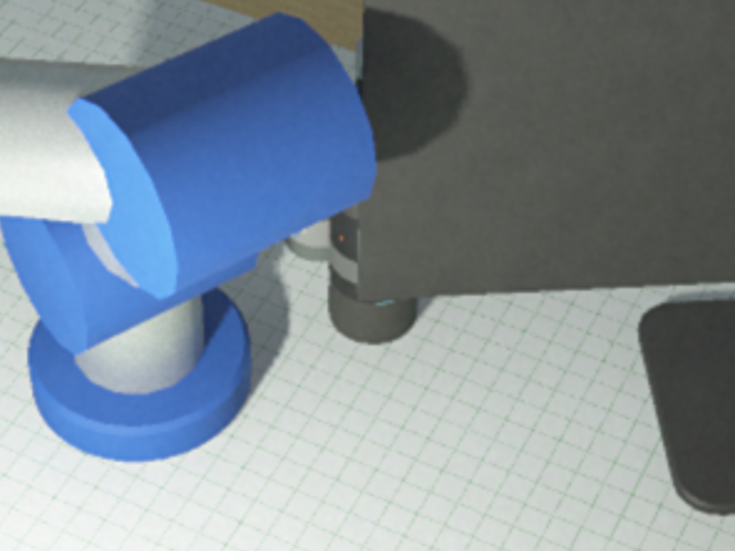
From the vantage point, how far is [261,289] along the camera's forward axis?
4.299 ft

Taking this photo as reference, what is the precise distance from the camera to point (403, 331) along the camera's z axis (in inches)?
50.41

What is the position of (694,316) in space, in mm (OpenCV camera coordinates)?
(215, 27, 1288)

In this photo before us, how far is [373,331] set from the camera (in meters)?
1.269

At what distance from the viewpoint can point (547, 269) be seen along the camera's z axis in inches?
44.61

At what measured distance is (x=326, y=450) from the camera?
121.8cm

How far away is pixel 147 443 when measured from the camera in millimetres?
1190

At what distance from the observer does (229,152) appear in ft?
3.036

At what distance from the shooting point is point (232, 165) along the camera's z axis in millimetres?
926

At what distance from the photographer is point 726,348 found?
4.165ft
